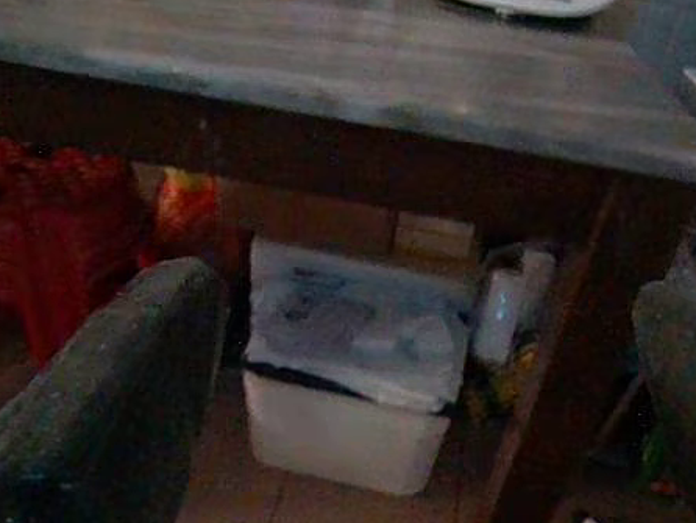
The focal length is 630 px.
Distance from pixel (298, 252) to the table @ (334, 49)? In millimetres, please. 537 millimetres.
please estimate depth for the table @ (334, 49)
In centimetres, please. 54.5 centimetres.
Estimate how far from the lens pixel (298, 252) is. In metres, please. 1.050 metres.
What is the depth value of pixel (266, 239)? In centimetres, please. 107.5 centimetres.
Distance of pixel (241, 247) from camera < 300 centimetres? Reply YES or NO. YES.
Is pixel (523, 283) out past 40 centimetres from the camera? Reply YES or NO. YES.
